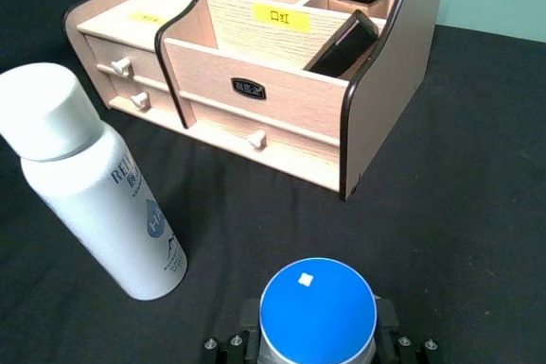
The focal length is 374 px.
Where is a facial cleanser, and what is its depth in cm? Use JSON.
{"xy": [104, 196], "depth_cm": 17.2}
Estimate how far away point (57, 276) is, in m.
0.257
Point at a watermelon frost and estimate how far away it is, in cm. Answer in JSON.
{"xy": [317, 314], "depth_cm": 14.3}
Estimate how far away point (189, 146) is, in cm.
34.0
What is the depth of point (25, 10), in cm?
58.7
